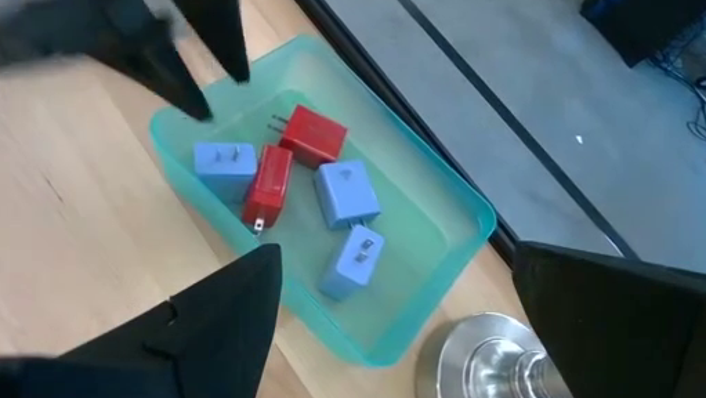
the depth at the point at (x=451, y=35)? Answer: 1.98 m
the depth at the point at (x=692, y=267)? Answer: 1.84 m
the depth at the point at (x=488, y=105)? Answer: 1.85 m
